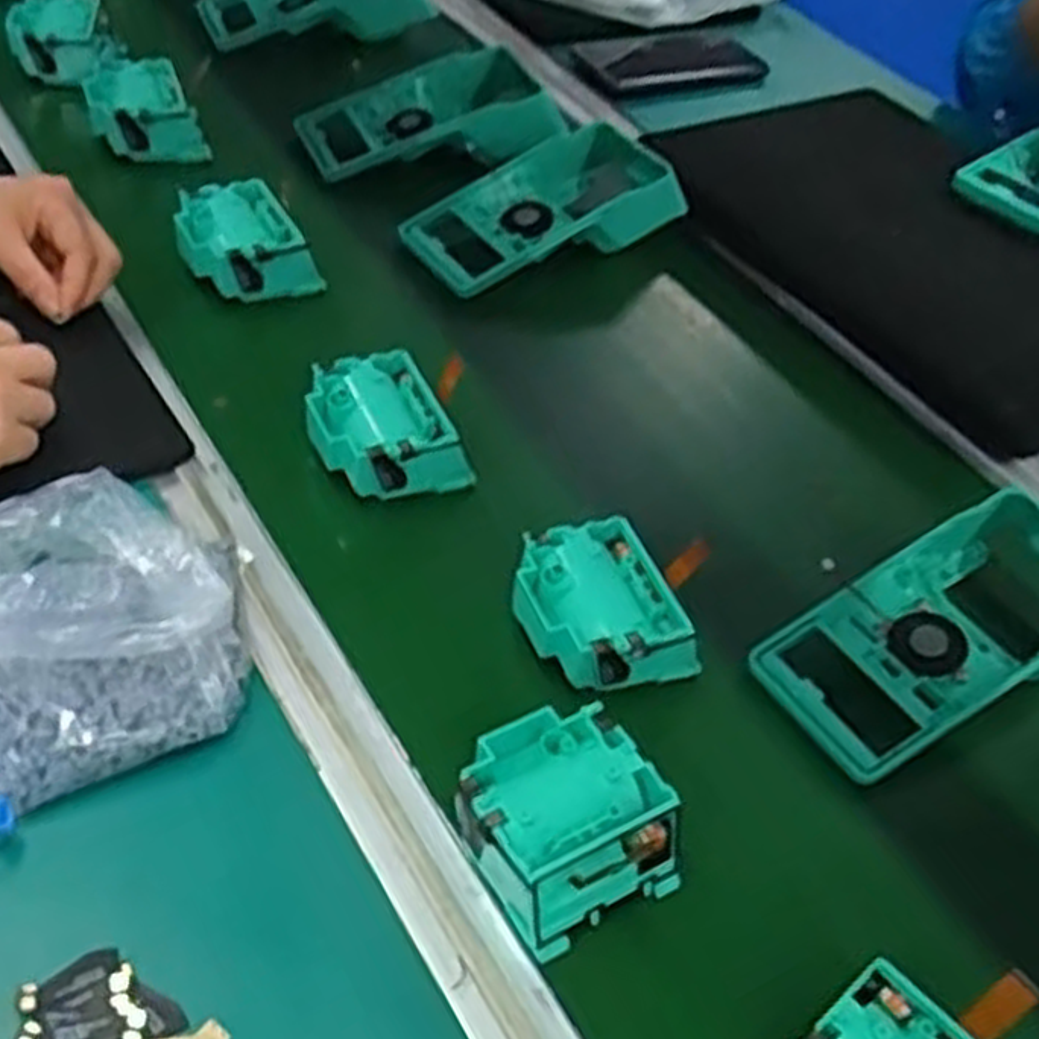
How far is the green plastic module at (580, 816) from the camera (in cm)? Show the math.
Endpoints: (487, 733), (596, 925)
Physical span ≈ 8.9 cm
Span in the image = √((596 - 487)² + (925 - 733)²) = 221 px
Focal length ≈ 1150 px
Depth = focal length × physical span / span in the image = 1150 × 8.9 / 221 = 46.3 cm
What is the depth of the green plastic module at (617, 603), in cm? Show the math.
Endpoints: (512, 610), (685, 611)
Physical span ≈ 8.2 cm
Span in the image = √((685 - 512)² + (611 - 610)²) = 173 px
Depth = focal length × physical span / span in the image = 1150 × 8.2 / 173 = 54.5 cm
